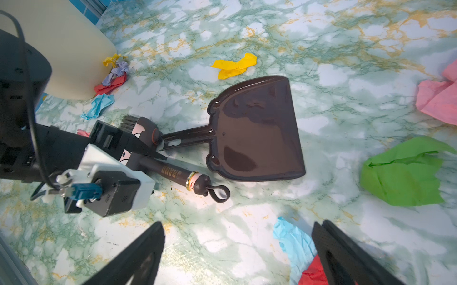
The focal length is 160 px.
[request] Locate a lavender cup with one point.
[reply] No lavender cup in view, so I can't say.
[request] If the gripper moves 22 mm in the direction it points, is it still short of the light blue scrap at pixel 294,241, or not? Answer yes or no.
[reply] yes
